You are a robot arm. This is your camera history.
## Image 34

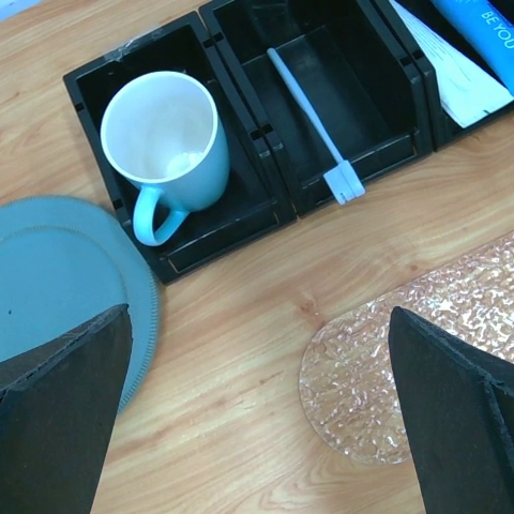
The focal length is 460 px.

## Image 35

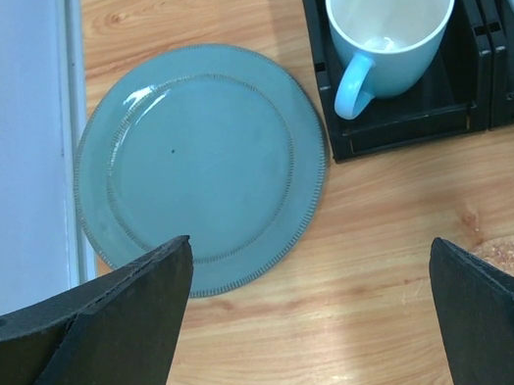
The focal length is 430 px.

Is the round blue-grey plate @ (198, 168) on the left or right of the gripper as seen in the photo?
left
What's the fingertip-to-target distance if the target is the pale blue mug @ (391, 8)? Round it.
around 25 centimetres
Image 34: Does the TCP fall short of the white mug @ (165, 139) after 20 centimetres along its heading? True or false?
true
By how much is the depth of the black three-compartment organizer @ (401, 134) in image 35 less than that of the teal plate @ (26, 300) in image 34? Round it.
8 centimetres
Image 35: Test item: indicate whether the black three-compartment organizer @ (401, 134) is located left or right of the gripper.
right
